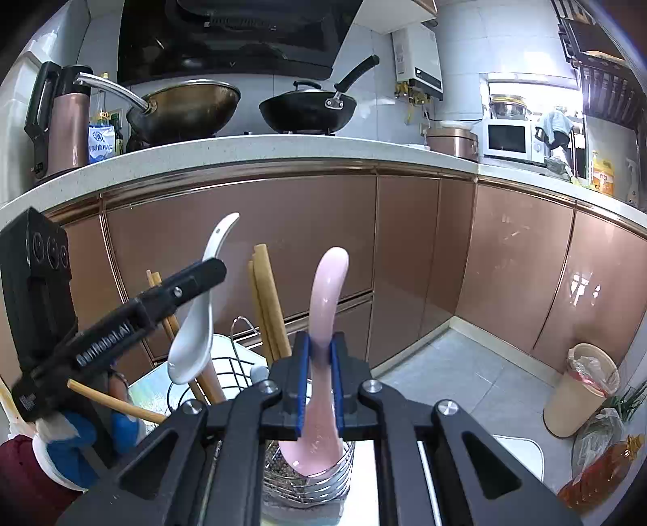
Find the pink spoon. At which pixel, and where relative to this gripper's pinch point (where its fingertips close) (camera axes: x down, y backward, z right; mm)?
(323, 323), offset (-13, 18, 0)

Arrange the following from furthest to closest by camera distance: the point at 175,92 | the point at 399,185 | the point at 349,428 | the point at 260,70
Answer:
1. the point at 260,70
2. the point at 399,185
3. the point at 175,92
4. the point at 349,428

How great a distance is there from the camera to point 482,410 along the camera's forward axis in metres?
0.670

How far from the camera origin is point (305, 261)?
51.8 centimetres

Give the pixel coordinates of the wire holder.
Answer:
(307, 481)

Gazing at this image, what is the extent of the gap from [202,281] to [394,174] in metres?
0.555

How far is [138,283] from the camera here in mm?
343

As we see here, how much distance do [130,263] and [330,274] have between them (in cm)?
38.7

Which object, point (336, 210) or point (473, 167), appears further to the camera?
point (473, 167)

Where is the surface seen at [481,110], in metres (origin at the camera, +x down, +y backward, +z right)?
(-1.010, -1.048, 1.001)

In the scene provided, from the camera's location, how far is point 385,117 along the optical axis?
45.57 inches

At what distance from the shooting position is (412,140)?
1314 mm

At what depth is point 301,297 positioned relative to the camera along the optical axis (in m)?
0.545

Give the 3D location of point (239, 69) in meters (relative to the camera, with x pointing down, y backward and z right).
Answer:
(-0.797, -0.688, -0.315)

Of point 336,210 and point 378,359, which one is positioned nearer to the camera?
point 336,210

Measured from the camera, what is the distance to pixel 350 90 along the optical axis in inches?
39.12

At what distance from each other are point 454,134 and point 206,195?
4.313ft

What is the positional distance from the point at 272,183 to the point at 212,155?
121 mm

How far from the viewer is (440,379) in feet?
2.802
